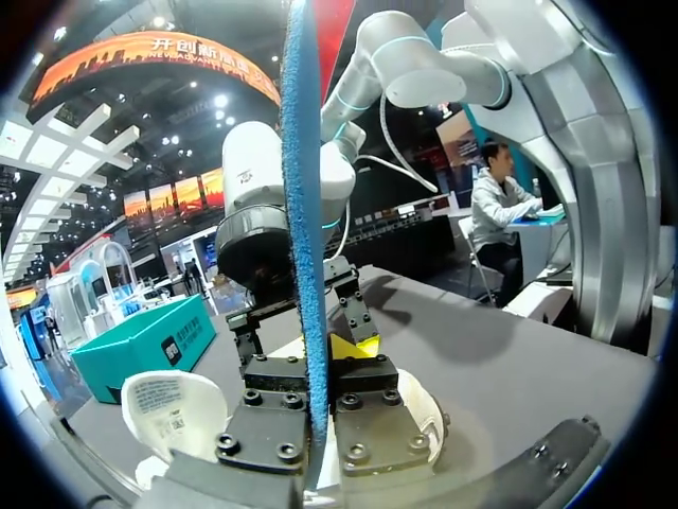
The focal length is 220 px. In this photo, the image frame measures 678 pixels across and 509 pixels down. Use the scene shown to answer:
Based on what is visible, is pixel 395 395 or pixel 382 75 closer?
pixel 395 395

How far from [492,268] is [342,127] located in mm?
1267

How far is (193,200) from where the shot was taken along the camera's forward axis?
17.948 ft

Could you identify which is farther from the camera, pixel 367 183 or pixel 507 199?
pixel 367 183

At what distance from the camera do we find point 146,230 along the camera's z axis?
16.287 ft

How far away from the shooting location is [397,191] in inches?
100.81

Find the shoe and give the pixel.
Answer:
[424,407]

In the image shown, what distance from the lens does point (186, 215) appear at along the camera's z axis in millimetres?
5421

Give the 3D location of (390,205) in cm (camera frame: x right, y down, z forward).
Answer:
(71.5, -56.1, 254.7)

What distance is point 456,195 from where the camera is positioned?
182.70 inches

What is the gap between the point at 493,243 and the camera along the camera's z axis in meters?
1.174

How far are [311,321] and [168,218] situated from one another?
7024 mm

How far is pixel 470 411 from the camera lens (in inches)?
5.79

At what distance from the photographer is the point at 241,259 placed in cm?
16.1

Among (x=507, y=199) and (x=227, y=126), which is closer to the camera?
(x=507, y=199)

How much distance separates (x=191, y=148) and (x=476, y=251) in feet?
23.398

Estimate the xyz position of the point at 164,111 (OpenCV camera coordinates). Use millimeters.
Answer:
(-3953, -3374, 3458)

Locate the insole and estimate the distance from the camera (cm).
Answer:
(302,211), 5.7 cm

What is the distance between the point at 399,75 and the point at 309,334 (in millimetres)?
362
